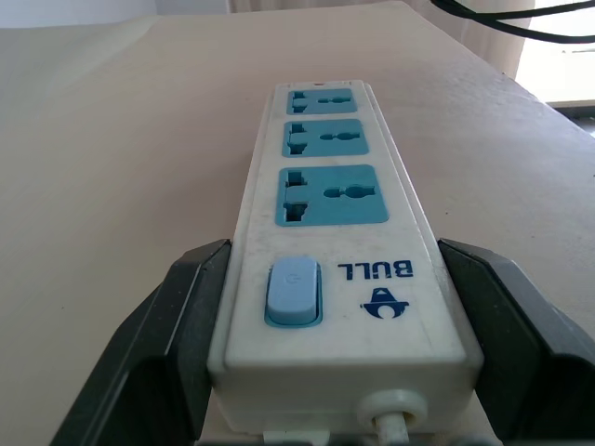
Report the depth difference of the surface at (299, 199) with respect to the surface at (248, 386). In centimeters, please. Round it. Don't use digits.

Four centimetres

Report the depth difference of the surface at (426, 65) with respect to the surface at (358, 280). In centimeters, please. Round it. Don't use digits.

Twenty-four centimetres

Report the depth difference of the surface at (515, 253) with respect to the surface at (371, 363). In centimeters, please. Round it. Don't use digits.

Seven centimetres

